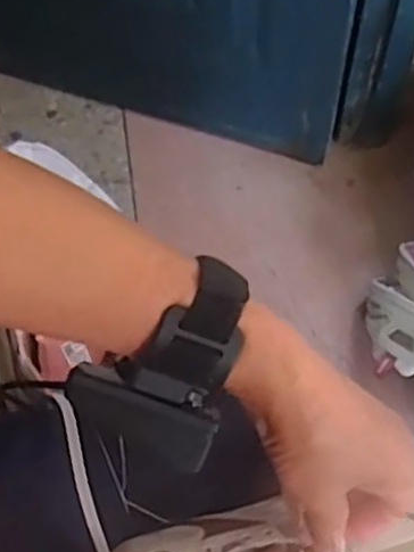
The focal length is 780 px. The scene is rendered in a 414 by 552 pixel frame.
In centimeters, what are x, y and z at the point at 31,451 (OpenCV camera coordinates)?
(-10.0, 10.0, 44.6)

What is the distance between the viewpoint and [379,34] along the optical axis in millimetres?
924

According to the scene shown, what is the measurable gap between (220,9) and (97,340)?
0.670m

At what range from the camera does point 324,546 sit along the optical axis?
390mm

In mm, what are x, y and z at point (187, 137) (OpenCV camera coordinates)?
(-28, -196, 1111)

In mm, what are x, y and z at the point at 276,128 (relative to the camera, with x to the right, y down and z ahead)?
(93, -196, 1038)

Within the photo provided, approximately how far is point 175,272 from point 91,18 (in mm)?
745

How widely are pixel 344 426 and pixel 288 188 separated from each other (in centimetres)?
77.4

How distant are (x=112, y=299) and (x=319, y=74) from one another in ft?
2.261

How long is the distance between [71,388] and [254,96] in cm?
72.0

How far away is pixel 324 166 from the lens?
1090mm

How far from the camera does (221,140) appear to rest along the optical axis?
1.100 m

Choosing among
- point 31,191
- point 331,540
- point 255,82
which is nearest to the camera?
point 31,191

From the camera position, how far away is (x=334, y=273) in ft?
3.378

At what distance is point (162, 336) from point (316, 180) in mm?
809

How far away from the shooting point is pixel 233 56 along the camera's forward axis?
957mm

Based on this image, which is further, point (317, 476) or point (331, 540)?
point (331, 540)

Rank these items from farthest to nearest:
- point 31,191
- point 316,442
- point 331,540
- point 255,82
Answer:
point 255,82 > point 331,540 > point 316,442 > point 31,191

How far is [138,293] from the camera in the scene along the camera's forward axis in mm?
309

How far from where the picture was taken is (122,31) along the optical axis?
985 mm

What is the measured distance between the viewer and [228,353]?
0.316 m

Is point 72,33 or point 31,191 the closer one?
point 31,191
